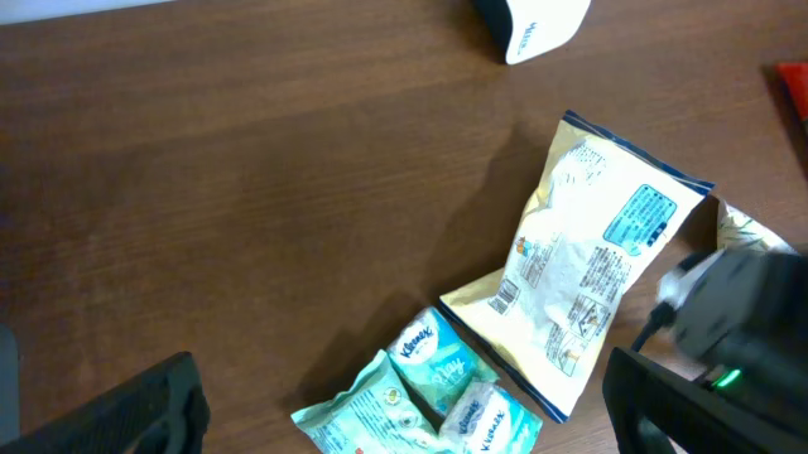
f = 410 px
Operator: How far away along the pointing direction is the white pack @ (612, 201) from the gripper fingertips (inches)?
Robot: Looks like 9.5 inches.
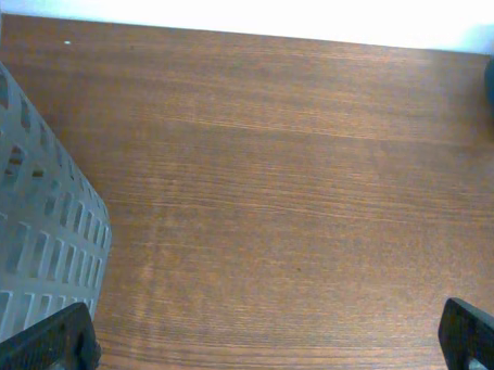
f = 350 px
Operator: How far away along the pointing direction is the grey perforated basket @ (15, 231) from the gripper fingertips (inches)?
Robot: Looks like 3.8 inches.
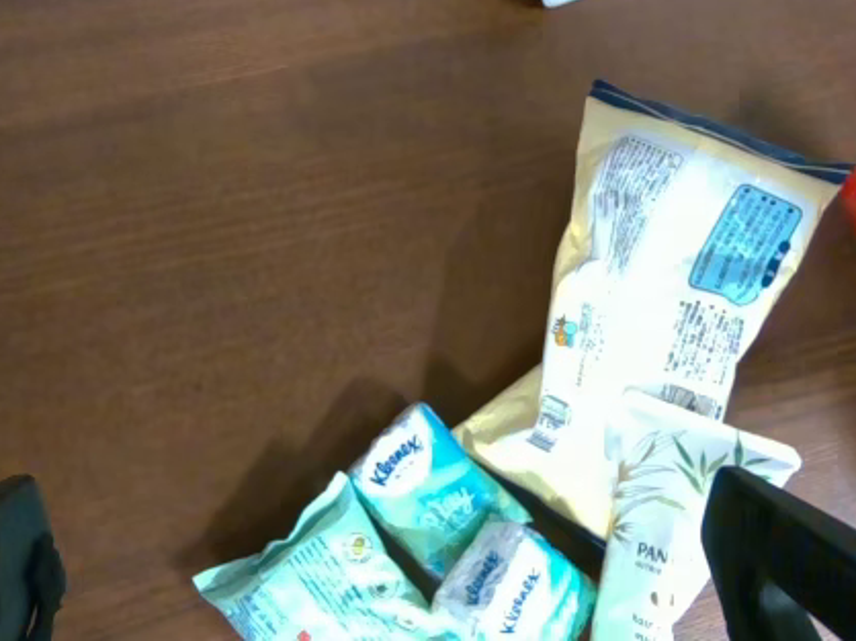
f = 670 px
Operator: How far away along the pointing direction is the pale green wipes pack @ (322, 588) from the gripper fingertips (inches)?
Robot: Looks like 5.0 inches.
